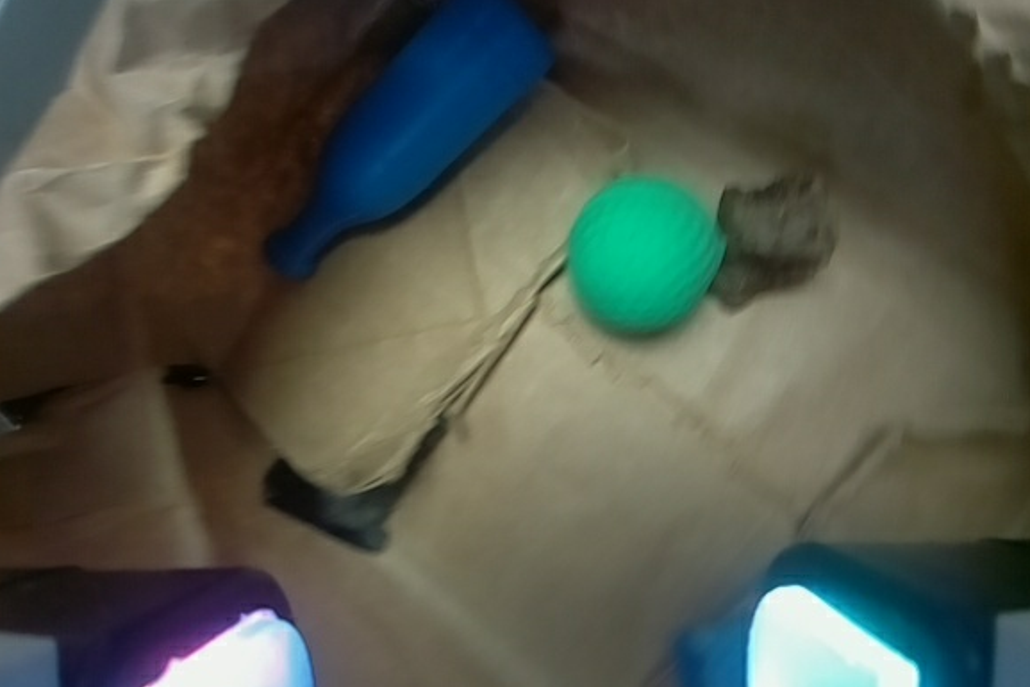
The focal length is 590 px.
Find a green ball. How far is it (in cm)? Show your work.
Location: (645, 256)
Opposite edges: (586, 310), (697, 199)
Size in the image = √((697 − 586)² + (310 − 199)²) = 157 px
Real size ≈ 3.9 cm
Distance = focal length × real size ÷ size in the image = 590 × 3.9 ÷ 157 = 14.7 cm
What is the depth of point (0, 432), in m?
0.101
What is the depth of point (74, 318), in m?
0.119
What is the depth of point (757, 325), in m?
0.171
